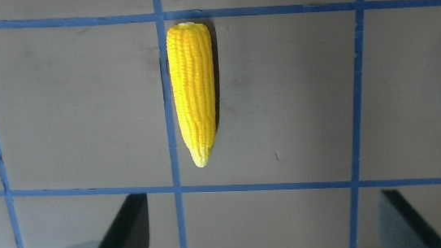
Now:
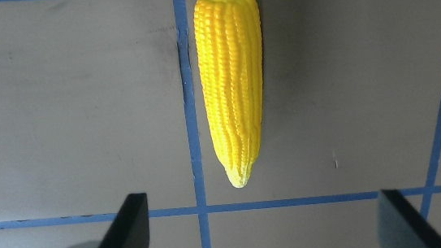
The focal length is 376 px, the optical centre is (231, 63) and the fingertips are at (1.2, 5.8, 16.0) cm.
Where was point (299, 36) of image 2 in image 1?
[242, 56]
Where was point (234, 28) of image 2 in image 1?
[189, 46]
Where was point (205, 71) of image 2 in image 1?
[173, 75]
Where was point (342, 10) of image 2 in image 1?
[271, 39]
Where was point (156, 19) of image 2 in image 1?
[145, 42]
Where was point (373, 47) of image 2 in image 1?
[297, 66]
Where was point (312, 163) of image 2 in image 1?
[259, 155]
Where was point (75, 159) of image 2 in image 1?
[87, 142]
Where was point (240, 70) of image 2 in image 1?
[194, 74]
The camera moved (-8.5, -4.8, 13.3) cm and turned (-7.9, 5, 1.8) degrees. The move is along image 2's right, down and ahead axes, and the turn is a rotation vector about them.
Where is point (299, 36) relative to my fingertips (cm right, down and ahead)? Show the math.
Same point in image 1: (242, 56)
Lens distortion: small
Corrected for the turn = (242, 56) rotated by (7.9, -5, -1.8) degrees = (208, 4)
Parallax in x = 208 − 299 = -91 px
Pixels from centre = 208 − 231 = -23 px
Depth = (focal length × move right − pixels from centre × move ahead) / parallax = (376 × (-8.5) − (-23) × 13.3) / (-91) = (-3196 − (-305.9)) / (-91) = -2890.1 / (-91) = 31.8 cm
Right of the camera = (x − centre x) × depth / focal length = (299 − 231) × 31.8 / 376 = 5.8 cm
Down from the camera = (y − centre y) × depth / focal length = (36 − 63) × 31.8 / 376 = -2.3 cm
From the fingertips = (right, down, depth) − fingertips = (5.8, -2.3, 31.8) − (1.2, 5.8, 16.0) = (4.6, -8.1, 15.8) cm
Between the fingers? no
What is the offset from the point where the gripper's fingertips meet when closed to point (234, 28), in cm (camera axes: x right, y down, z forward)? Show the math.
Same point in image 1: (189, 46)
Lens distortion: small
Corrected for the turn = (189, 46) rotated by (7.9, -5, -1.8) degrees = (153, -5)
Parallax in x = 153 − 234 = -81 px
Pixels from centre = 153 − 231 = -78 px
Depth = (focal length × move right − pixels from centre × move ahead) / parallax = (376 × (-8.5) − (-78) × 13.3) / (-81) = (-3196 − (-1037.4)) / (-81) = -2158.6 / (-81) = 26.6 cm
Right of the camera = (x − centre x) × depth / focal length = (234 − 231) × 26.6 / 376 = 0.2 cm
Down from the camera = (y − centre y) × depth / focal length = (28 − 63) × 26.6 / 376 = -2.5 cm
From the fingertips = (right, down, depth) − fingertips = (0.2, -2.5, 26.6) − (1.2, 5.8, 16.0) = (-1.0, -8.3, 10.6) cm
Between the fingers? no
